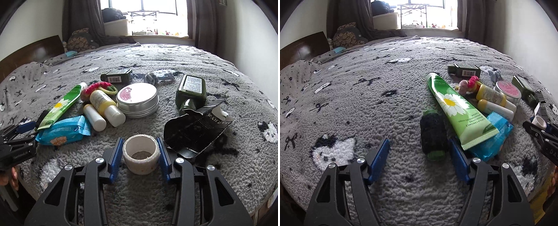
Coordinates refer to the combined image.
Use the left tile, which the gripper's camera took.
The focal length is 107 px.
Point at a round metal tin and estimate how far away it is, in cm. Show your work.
Position in the image: (138, 100)
Opposite edges: (117, 106), (157, 94)
Size in the image = √((157 − 117)² + (106 − 94)²) = 42 px
True size ≈ 6.2 cm
Distance from the camera = focal length × true size / size in the image = 107 × 6.2 / 42 = 15.8 cm
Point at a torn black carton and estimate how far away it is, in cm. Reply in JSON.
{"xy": [194, 134], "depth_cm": 11.5}
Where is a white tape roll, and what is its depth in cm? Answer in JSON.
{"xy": [141, 154], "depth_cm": 10.8}
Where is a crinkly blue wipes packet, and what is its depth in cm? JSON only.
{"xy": [64, 132], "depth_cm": 11.9}
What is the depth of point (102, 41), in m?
1.305
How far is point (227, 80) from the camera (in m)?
0.253
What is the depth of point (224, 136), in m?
0.110
